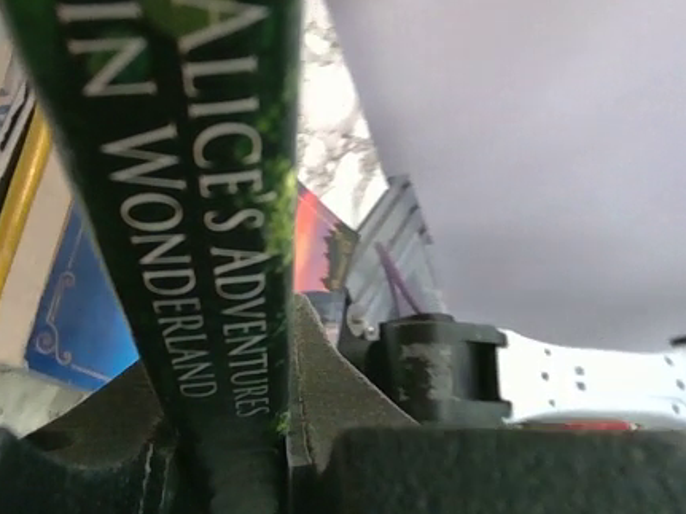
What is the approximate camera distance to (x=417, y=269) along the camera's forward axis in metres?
0.768

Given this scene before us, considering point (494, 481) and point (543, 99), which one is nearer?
point (494, 481)

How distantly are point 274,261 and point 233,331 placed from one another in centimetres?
1.1

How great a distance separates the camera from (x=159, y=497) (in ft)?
0.217

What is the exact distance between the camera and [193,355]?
0.071m

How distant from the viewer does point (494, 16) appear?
2.086 feet

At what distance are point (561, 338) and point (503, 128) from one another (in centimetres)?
25.8

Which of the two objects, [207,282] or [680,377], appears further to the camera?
[680,377]

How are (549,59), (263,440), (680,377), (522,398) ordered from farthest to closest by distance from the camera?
(549,59)
(680,377)
(522,398)
(263,440)

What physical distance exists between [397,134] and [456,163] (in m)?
0.068

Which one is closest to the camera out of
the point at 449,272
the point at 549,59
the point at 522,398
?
the point at 522,398

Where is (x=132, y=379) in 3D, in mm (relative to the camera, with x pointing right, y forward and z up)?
(-29, 95, -17)

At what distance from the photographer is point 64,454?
69 mm

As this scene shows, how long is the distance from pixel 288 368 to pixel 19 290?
0.668 ft

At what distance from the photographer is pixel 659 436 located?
0.118ft

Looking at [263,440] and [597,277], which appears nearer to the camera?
[263,440]

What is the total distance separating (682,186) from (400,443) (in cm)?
70.2

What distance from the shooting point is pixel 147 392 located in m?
0.090

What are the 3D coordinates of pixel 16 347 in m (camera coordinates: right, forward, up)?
(-0.116, 0.237, -0.032)

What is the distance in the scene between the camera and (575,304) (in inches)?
30.19

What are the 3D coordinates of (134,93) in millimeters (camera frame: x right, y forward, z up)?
(-14, 44, 11)

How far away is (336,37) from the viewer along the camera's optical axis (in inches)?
26.66

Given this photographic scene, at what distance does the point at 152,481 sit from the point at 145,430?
0.013 m
